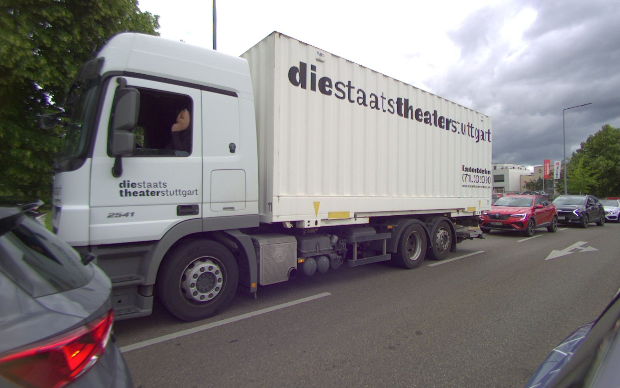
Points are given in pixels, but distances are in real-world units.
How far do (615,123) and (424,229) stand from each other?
179 feet

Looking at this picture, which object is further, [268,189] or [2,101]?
[2,101]

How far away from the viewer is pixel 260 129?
15.6 ft

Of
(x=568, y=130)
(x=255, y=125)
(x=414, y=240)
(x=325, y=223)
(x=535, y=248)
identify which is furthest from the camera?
(x=568, y=130)

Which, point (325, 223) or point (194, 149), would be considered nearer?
point (194, 149)

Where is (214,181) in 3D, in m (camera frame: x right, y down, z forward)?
(-1.12, -0.10, 3.94)

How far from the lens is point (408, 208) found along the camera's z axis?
21.1ft

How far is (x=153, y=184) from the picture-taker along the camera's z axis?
3.47 metres

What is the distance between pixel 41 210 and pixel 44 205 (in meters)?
0.09

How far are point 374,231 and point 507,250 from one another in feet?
16.3

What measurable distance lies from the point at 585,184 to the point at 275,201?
47.7m

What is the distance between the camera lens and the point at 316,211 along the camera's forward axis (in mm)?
4914

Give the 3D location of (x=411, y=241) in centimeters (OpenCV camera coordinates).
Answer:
(236, 110, 715)

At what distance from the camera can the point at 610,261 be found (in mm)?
7434

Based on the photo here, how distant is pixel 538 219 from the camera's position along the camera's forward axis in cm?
1234

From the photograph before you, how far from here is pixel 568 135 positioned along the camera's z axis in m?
35.6

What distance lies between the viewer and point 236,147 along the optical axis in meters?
4.13

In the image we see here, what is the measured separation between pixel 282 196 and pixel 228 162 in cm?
91

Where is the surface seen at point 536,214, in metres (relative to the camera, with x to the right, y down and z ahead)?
(8.79, 0.89, 12.21)

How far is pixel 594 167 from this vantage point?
43.2 meters

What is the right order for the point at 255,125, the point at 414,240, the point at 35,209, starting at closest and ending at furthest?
the point at 35,209
the point at 255,125
the point at 414,240

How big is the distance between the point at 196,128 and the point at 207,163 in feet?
1.37

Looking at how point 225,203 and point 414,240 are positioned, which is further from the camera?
point 414,240
